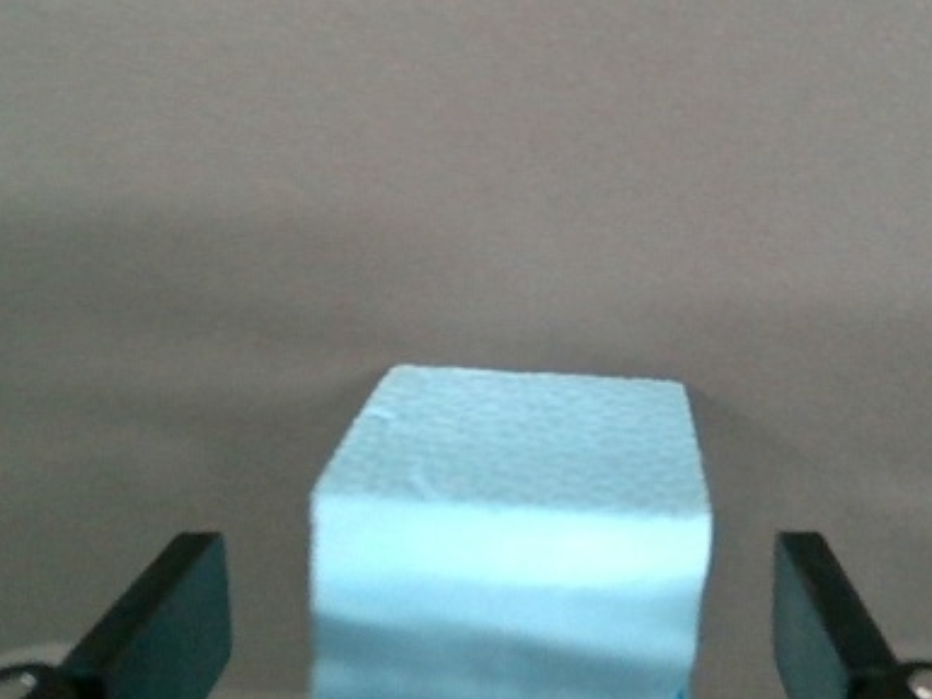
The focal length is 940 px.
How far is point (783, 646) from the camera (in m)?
0.143
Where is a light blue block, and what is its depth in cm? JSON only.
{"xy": [514, 521], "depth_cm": 13.0}
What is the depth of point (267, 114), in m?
0.180
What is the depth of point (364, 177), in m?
0.181
